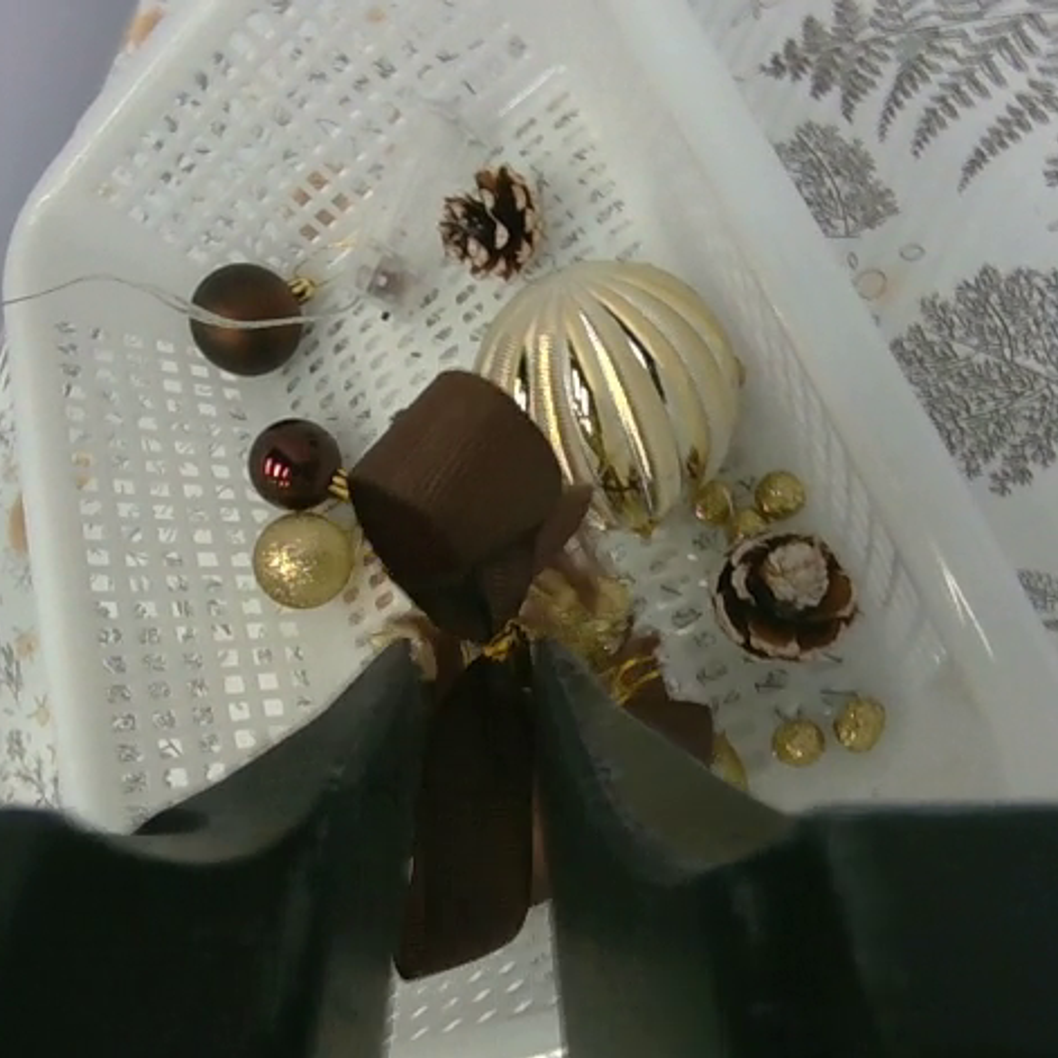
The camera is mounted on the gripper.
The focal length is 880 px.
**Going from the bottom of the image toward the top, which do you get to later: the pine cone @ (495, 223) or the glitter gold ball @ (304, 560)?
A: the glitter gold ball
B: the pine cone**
B: the pine cone

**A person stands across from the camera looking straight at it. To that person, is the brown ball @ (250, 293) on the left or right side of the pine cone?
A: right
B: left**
A: right

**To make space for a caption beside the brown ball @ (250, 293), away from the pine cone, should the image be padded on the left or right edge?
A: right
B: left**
B: left

